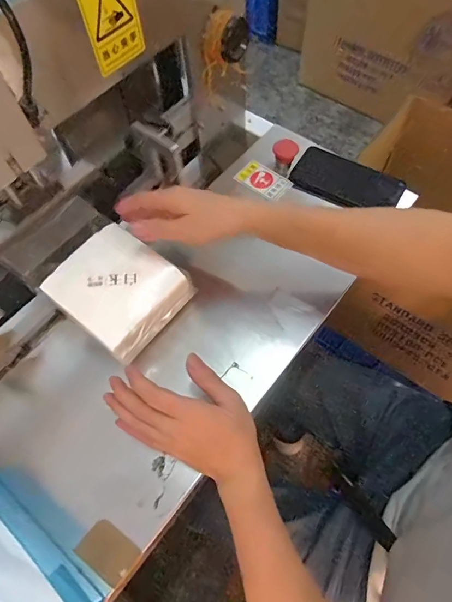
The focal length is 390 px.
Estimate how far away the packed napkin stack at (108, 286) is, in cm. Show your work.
Edges: (75, 250), (162, 330)
Actual span across the line of sight ≈ 13.3 cm
Span in pixels = √((162 − 75)² + (330 − 250)²) = 118 px
Depth = focal length × actual span ÷ span in pixels = 390 × 13.3 ÷ 118 = 44.0 cm
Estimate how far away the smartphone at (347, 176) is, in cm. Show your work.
Edges: (295, 164), (396, 205)
Actual span across the line of sight ≈ 16.5 cm
Span in pixels = √((396 − 295)² + (205 − 164)²) = 109 px
Depth = focal length × actual span ÷ span in pixels = 390 × 16.5 ÷ 109 = 59.0 cm
